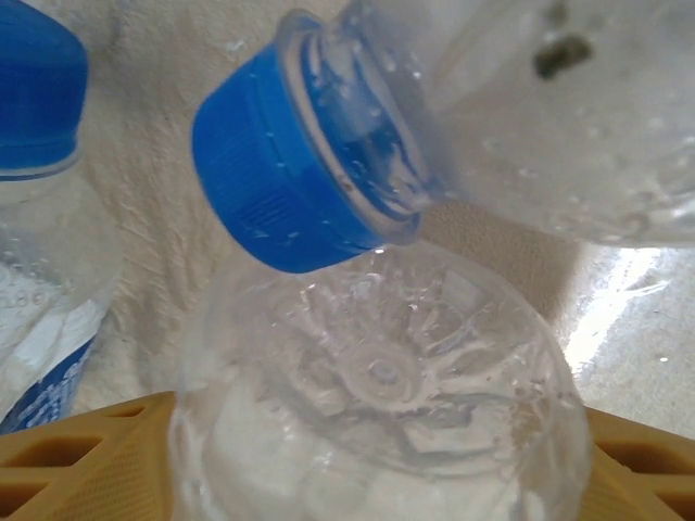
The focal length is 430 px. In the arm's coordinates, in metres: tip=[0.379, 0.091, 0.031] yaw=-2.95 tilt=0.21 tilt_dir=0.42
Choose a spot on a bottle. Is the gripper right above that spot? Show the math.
Bottle: at (59, 239)
Going straight down, the gripper lands at: (364, 351)
Gap right in the picture: about -0.057 m
Gap up in the picture: about 0.039 m
Picture right, in the arm's axes = (cos(yaw), sin(yaw)) = (cos(-2.95), sin(-2.95)) = (-0.982, -0.190)
Picture up, in the arm's axes = (-sin(yaw), cos(yaw)) = (0.190, -0.982)
Move = gap right * picture right + gap up * picture up = -0.057 * (-0.982, -0.190) + 0.039 * (0.190, -0.982) = (0.063, -0.027) m
Target = tip + move = (0.379, 0.091) + (0.063, -0.027) = (0.442, 0.064) m
Distance to move = sqrt(0.063^2 + (-0.027)^2) = 0.069 m
Lined up (within 0.02 m)? 0.069 >= 0.02, so no
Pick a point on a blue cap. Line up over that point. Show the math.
Blue cap: at (278, 200)
Going straight down, the gripper lands at: (364, 351)
Gap right in the picture: about -0.003 m
Gap up in the picture: about 0.058 m
Picture right, in the arm's axes = (cos(yaw), sin(yaw)) = (cos(-2.95), sin(-2.95)) = (-0.982, -0.190)
Picture up, in the arm's axes = (-sin(yaw), cos(yaw)) = (0.190, -0.982)
Move = gap right * picture right + gap up * picture up = -0.003 * (-0.982, -0.190) + 0.058 * (0.190, -0.982) = (0.014, -0.056) m
Target = tip + move = (0.379, 0.091) + (0.014, -0.056) = (0.393, 0.035) m
Distance to move = sqrt(0.014^2 + (-0.056)^2) = 0.058 m
Lined up to begin with (within 0.02 m)? 0.058 >= 0.02, so no
